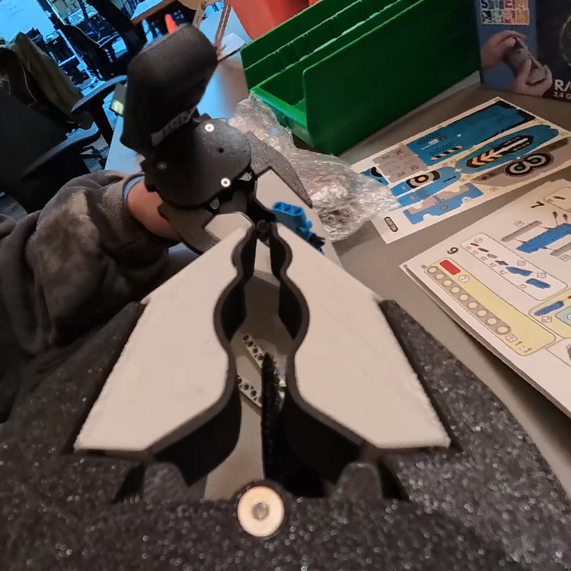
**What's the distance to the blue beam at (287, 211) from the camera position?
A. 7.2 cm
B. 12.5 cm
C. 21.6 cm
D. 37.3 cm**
C

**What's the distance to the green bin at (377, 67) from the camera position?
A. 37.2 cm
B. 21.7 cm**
A

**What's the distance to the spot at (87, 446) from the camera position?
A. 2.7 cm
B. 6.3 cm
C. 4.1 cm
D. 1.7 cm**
B

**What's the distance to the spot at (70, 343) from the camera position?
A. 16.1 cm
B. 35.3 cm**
B

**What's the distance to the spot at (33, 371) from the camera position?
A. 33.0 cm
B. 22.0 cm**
A

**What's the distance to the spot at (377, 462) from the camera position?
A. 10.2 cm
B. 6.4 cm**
B

